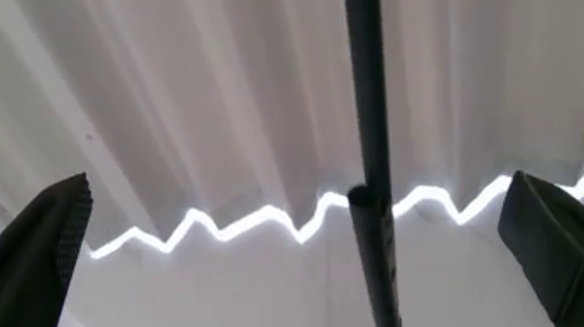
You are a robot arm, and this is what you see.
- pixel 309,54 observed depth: 109.4 cm
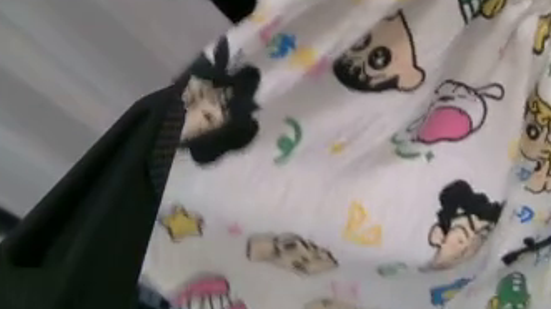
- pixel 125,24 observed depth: 110.3 cm
